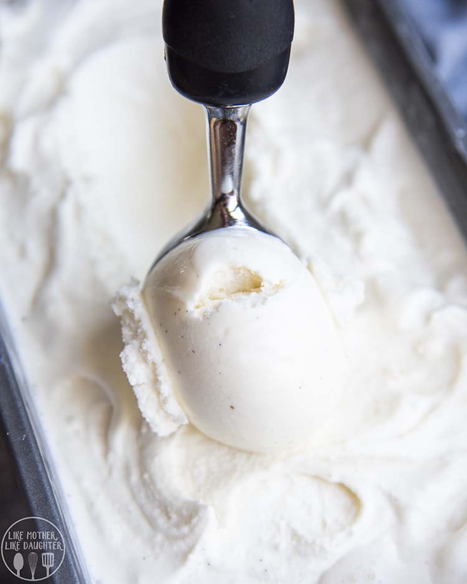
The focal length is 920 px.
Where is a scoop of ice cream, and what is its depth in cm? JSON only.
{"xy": [244, 338], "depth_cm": 24.8}
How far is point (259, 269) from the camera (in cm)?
25.3
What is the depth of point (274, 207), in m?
0.311
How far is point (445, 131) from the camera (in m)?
0.319
